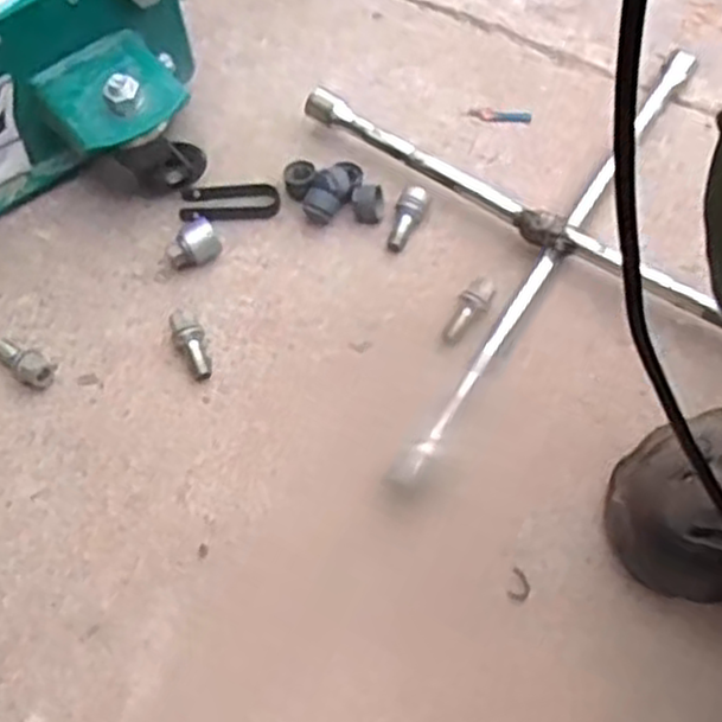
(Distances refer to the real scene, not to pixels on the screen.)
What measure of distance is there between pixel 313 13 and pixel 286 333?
32.2cm

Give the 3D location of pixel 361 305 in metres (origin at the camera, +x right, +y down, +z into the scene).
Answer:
(0.000, -0.040, 0.643)

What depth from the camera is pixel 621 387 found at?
1.990 ft

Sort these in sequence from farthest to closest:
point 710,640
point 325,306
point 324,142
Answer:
1. point 324,142
2. point 325,306
3. point 710,640

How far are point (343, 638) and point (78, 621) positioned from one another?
163 millimetres

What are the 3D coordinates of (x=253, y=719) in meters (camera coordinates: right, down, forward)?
(-0.063, 0.208, 0.517)

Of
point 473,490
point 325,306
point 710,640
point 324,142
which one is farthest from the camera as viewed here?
point 324,142

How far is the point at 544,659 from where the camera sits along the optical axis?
53.0cm

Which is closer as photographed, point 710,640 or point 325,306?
point 710,640

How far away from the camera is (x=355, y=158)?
0.71m

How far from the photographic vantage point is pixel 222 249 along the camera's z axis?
0.65 meters

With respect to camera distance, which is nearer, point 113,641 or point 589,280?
point 113,641

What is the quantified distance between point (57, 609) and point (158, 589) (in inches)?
2.49

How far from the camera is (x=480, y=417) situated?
604mm

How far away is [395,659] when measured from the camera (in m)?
0.53

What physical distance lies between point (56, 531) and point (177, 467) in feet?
0.28

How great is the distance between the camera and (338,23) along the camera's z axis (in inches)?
30.61

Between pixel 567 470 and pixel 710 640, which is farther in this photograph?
pixel 567 470

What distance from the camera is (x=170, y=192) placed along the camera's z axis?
0.68 meters

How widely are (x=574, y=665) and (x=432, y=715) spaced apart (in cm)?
8.9

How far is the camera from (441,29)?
0.77 m

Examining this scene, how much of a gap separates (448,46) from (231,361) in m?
0.35

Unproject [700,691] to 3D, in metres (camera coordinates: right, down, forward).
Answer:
(0.195, 0.190, 0.515)
